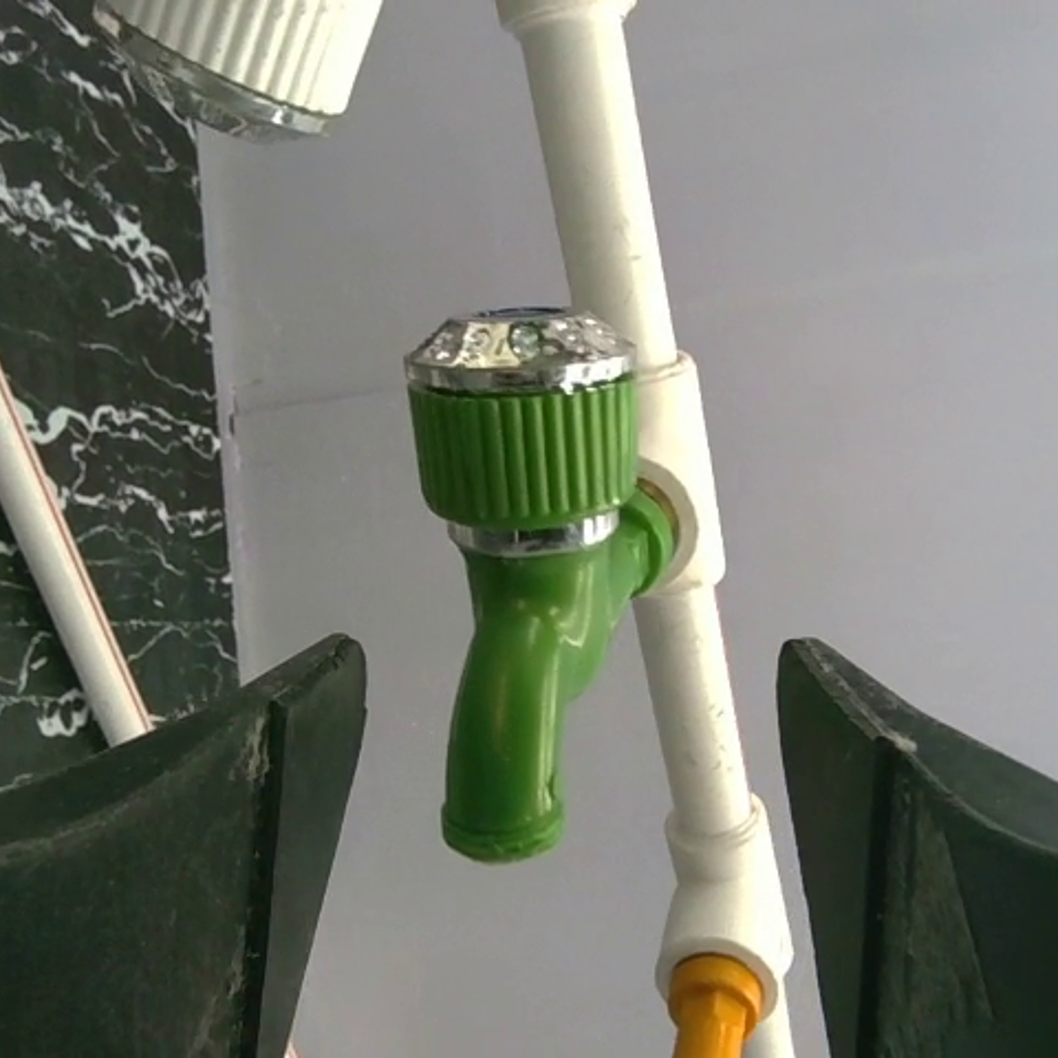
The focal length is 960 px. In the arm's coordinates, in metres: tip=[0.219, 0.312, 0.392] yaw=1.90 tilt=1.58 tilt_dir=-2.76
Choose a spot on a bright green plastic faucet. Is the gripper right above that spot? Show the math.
Bright green plastic faucet: at (521, 375)
Spot straight below the gripper: (481, 664)
Gap right in the image ≈ -0.031 m (measured in the arm's xy plane; from this camera angle, the point appears right of the landing spot)
Gap up in the image ≈ 0.031 m
Image right, in the arm's axes = (cos(yaw), sin(yaw)) = (cos(1.90), sin(1.90)) = (-0.323, 0.946)
Image up, in the arm's axes = (-sin(yaw), cos(yaw)) = (-0.946, -0.323)
Move = gap right * image right + gap up * image up = -0.031 * (-0.323, 0.946) + 0.031 * (-0.946, -0.323) = (-0.019, -0.039) m
Goal = tip + move = (0.219, 0.312) + (-0.019, -0.039) = (0.200, 0.273) m
Length of the move = sqrt((-0.019)^2 + (-0.039)^2) = 0.043 m
Lined up (within 0.02 m)? 0.043 >= 0.02, so no
